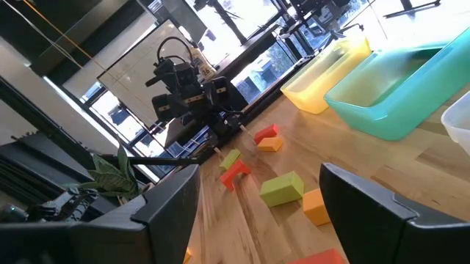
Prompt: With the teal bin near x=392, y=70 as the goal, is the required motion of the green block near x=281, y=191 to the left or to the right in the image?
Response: Right.

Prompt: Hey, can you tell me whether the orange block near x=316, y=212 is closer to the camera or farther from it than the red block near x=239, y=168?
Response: Closer.

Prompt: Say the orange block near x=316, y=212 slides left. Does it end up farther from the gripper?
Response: No.

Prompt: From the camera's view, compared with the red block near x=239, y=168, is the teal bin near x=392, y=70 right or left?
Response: Right.

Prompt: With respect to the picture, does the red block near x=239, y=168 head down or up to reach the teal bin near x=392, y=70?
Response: Up.

